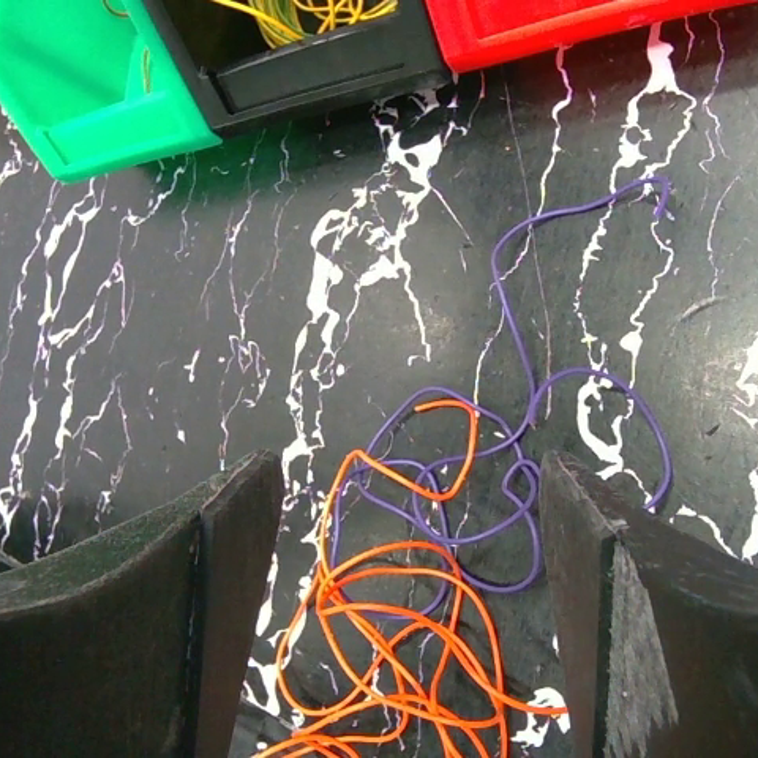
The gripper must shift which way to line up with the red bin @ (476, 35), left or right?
Right.
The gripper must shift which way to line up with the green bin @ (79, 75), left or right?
Left.
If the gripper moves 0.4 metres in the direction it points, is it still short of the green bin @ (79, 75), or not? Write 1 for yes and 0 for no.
0
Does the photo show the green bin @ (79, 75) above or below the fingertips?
Above.
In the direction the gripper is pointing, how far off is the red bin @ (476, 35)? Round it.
0.17 metres.
